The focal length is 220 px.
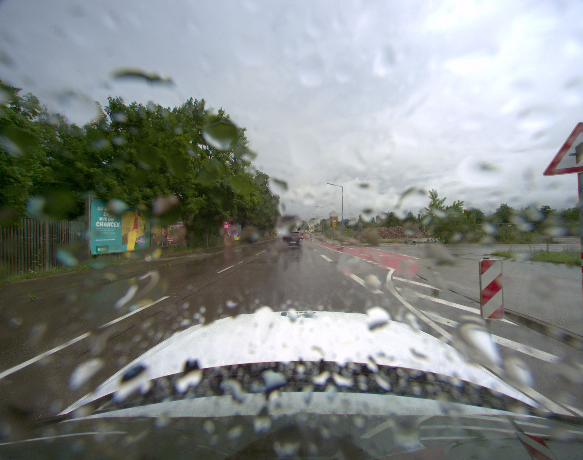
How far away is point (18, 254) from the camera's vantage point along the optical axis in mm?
7310

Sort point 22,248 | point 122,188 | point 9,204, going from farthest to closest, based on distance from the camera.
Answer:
point 122,188, point 22,248, point 9,204

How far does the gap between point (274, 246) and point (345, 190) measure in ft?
74.4

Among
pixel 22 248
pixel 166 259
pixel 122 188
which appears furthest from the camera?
pixel 166 259

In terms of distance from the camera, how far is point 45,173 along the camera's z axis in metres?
7.98

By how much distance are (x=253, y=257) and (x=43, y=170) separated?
363 inches

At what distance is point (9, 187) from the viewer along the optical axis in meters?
6.62

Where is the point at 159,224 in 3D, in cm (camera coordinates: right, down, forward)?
(-876, -27, 1403)

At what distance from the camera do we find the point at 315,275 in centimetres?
721

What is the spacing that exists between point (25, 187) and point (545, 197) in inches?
515

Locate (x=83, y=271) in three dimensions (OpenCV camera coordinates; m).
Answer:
(-8.22, 1.63, 8.45)

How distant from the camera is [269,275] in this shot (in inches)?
296

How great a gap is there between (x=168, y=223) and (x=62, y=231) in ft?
21.0

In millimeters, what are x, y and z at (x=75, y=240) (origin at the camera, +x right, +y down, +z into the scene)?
(-9118, 490, 9052)

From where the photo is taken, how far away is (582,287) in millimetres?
5086

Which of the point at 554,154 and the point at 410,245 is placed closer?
the point at 554,154

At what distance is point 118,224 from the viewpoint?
10985 millimetres

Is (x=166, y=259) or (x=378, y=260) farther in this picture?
(x=166, y=259)

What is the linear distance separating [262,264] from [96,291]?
24.5 feet

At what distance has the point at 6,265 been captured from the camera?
23.1 feet

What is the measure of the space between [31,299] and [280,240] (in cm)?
1376

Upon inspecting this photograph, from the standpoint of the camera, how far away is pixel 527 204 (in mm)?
3556

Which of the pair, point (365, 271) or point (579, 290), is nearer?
point (579, 290)
